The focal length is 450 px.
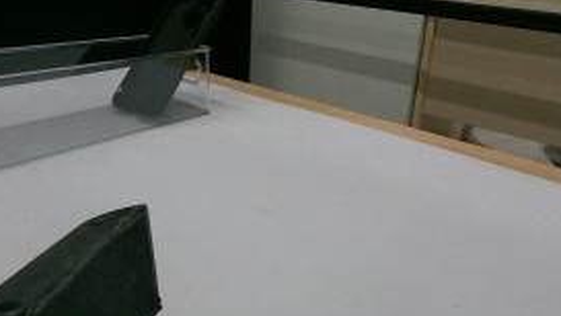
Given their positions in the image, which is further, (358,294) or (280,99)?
(280,99)

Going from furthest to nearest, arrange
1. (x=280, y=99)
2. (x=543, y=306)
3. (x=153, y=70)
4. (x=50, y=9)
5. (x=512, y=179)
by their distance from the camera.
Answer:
(x=50, y=9) → (x=280, y=99) → (x=153, y=70) → (x=512, y=179) → (x=543, y=306)

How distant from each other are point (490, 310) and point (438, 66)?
4.525 feet

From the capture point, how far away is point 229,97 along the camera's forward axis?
59.0 centimetres

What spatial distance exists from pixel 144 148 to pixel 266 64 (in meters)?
1.544

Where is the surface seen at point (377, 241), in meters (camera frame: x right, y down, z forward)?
(0.065, 0.056, 0.294)

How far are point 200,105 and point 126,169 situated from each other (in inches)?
6.10

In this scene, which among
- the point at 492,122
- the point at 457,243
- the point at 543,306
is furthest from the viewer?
the point at 492,122

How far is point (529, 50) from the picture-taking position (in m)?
1.288

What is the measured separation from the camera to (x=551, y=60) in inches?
49.48

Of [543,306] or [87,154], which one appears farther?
[87,154]

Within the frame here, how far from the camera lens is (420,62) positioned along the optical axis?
150.7cm

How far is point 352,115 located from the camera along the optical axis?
23.51 inches

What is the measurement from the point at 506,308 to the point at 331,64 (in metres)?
1.544

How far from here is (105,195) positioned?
34.4 cm

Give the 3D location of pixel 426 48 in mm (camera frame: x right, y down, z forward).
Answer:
(491, -369, 1488)

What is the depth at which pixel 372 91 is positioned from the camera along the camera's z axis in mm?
1633

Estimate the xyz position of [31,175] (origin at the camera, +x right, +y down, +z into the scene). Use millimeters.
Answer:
(-195, 15, 372)

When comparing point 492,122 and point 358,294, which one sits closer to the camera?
point 358,294

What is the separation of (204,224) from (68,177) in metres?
0.133

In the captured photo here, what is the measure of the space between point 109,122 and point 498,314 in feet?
1.216

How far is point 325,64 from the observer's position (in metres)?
1.731

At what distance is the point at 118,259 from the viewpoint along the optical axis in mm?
81
